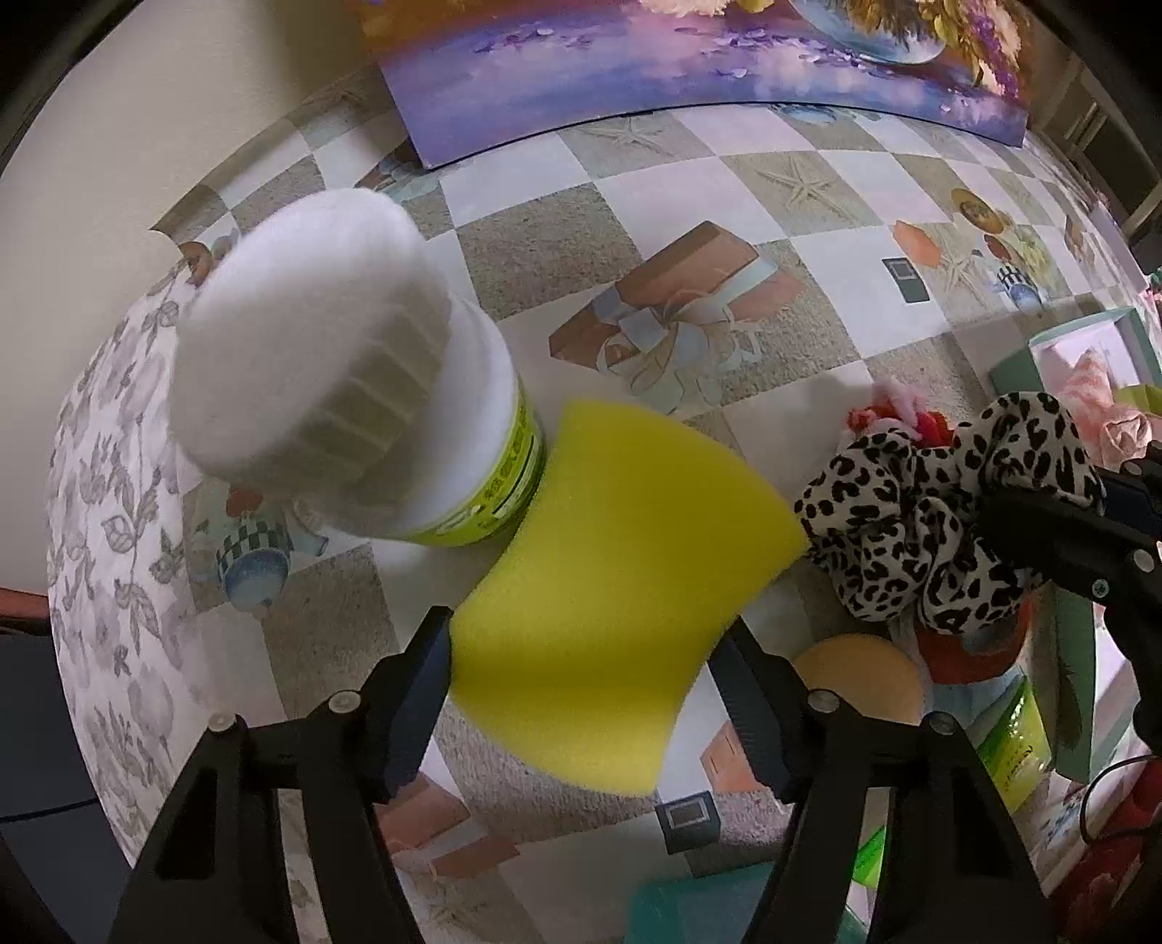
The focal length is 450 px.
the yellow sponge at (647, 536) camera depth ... 0.108 meters
